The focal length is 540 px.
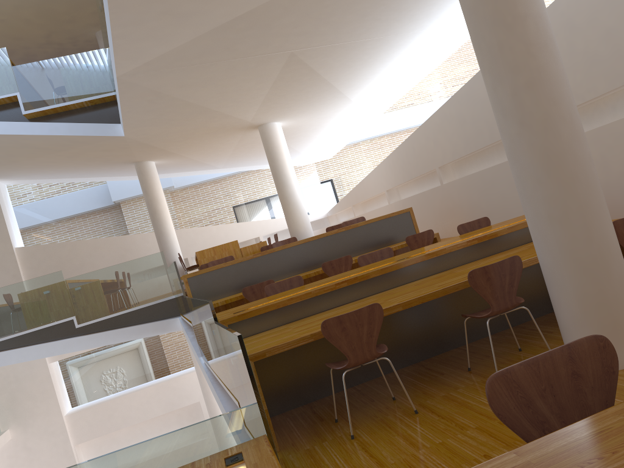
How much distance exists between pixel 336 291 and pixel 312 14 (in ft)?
10.0

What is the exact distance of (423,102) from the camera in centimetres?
805

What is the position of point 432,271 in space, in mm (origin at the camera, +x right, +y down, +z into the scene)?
(974, 302, 4351)

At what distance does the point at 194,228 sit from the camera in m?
13.6

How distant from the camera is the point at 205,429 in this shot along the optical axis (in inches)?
112

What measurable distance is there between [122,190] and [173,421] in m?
5.95

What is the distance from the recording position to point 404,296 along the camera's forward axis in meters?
3.66

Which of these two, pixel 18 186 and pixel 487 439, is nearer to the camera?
pixel 487 439

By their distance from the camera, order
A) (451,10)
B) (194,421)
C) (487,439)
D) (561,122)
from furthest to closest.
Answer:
(194,421)
(451,10)
(561,122)
(487,439)

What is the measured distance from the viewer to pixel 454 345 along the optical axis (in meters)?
4.29

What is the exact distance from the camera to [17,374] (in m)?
12.4

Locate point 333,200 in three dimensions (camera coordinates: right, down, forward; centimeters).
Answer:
(54, -87, 1397)

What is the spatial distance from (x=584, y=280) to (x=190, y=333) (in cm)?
610

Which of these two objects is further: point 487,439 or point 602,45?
point 602,45

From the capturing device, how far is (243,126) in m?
9.85

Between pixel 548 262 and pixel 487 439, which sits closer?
pixel 487 439

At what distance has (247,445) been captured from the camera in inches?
110

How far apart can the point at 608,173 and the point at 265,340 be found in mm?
3536

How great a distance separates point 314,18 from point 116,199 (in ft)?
30.7

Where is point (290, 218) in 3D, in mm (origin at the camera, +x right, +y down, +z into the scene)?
(-386, -285, 9910)

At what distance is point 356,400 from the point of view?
3732mm

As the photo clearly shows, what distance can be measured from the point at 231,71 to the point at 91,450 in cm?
1062

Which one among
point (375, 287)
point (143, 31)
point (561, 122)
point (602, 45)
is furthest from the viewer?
point (143, 31)
